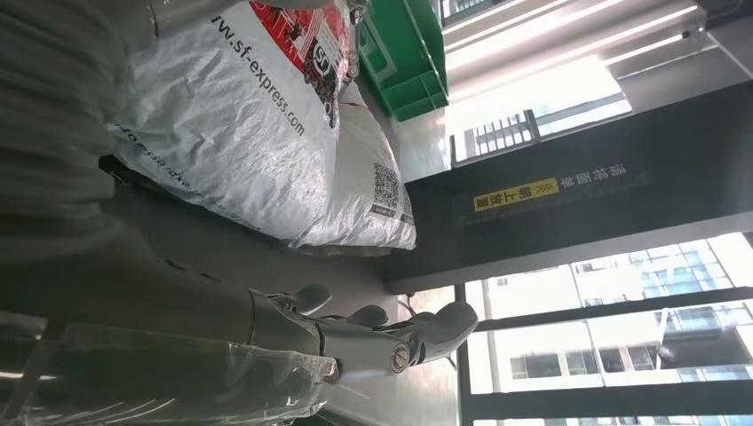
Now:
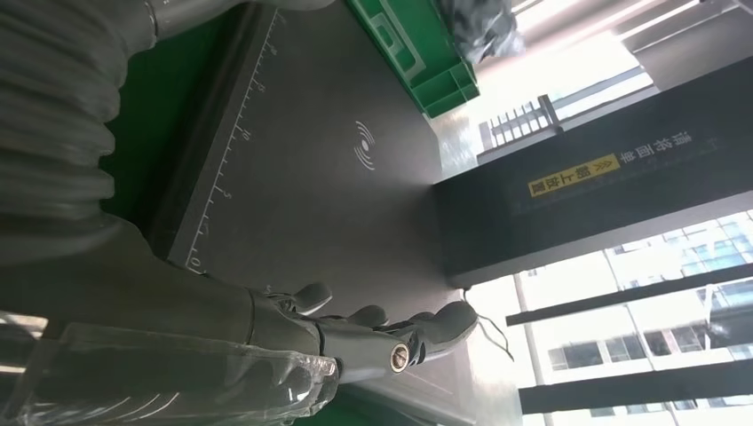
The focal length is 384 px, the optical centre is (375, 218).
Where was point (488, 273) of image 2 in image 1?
[430, 282]
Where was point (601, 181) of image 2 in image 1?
[540, 203]
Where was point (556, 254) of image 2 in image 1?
[490, 270]
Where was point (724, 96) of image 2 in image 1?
[659, 133]
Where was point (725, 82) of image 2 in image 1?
[662, 121]
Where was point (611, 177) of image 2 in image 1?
[550, 199]
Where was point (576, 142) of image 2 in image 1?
[526, 162]
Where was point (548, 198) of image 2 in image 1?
[490, 214]
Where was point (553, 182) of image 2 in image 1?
[497, 199]
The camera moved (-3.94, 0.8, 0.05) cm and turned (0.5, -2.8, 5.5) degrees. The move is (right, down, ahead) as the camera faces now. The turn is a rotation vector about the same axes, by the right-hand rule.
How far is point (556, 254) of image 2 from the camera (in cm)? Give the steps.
Same point in image 1: (490, 270)
Lens distortion: small
Corrected for the turn = (490, 270) rotated by (-0.5, 2.8, -5.5) degrees = (516, 262)
Parallax in x = 516 - 556 = -40 px
Pixels from centre = 516 - 375 = 141 px
Depth = (focal length × move right - pixels from centre × move ahead) / parallax = (384 × (-3.94) - 141 × 0.05) / (-40) = (-1512.96 - 7.05) / (-40) = -1520.01 / (-40) = 38.0 cm
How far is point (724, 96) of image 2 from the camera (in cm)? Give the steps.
Same point in image 1: (659, 133)
Lens distortion: small
Corrected for the turn = (659, 133) rotated by (-0.5, 2.8, -5.5) degrees = (679, 105)
Parallax in x = 679 - 724 = -45 px
Pixels from centre = 679 - 375 = 304 px
Depth = (focal length × move right - pixels from centre × move ahead) / parallax = (384 × (-3.94) - 304 × 0.05) / (-45) = (-1512.96 - 15.2) / (-45) = -1528.16 / (-45) = 34.0 cm
